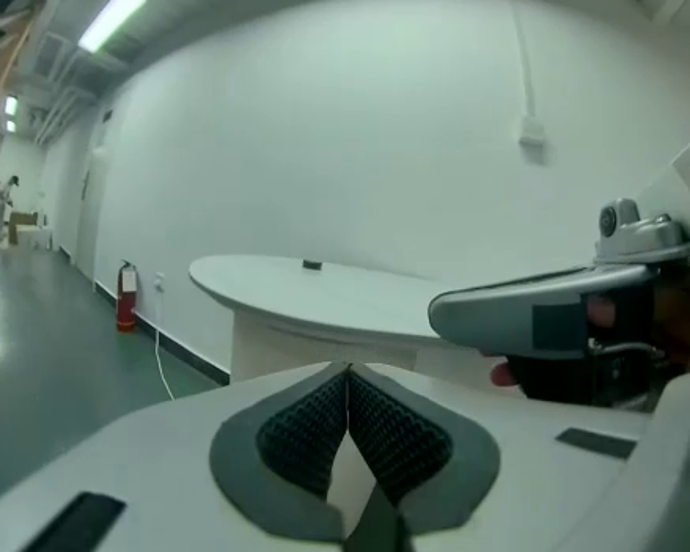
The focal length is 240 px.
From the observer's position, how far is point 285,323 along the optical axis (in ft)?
0.801

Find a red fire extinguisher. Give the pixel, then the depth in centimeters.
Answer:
[126,296], 117.2 centimeters

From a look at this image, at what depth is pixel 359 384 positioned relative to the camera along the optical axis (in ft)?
0.334

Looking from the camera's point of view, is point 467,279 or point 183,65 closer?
point 467,279

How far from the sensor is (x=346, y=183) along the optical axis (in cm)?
82.4

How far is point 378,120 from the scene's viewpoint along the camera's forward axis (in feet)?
2.514

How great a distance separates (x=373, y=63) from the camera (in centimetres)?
74.6

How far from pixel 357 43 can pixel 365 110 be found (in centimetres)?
38.4

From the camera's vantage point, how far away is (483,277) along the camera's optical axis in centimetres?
71.4

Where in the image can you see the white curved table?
[311, 296]

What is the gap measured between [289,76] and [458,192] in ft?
3.016

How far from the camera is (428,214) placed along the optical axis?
29.51 inches

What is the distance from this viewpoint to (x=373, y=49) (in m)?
0.739

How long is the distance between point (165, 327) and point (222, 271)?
47.41 inches

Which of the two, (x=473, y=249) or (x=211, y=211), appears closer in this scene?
(x=473, y=249)

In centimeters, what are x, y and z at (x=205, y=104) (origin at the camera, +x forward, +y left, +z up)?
(102.7, 80.6, 95.6)

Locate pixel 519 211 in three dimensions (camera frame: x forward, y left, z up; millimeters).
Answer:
(657, -574, 199)

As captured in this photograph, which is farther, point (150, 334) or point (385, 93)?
point (150, 334)

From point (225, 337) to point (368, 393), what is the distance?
114.1cm
